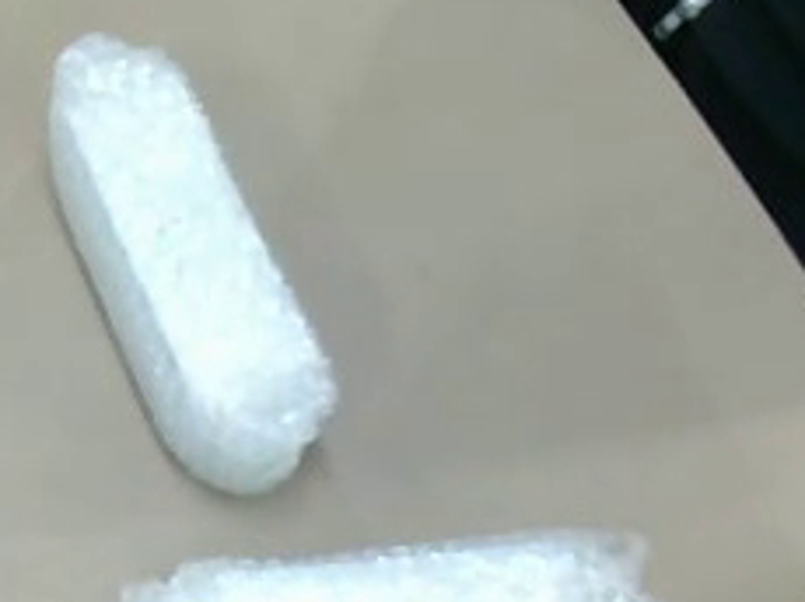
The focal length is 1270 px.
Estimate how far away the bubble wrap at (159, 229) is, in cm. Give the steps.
Real size ~ 18.0 cm
Opposite edges: (70, 47), (282, 478)
Apparent size = sqrt((282 - 70)**2 + (478 - 47)**2) = 480 px
Depth = focal length * real size / apparent size = 1270 * 18.0 / 480 = 47.6 cm
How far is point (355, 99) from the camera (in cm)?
56.9
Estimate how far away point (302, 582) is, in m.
0.398
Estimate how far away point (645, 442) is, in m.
0.518
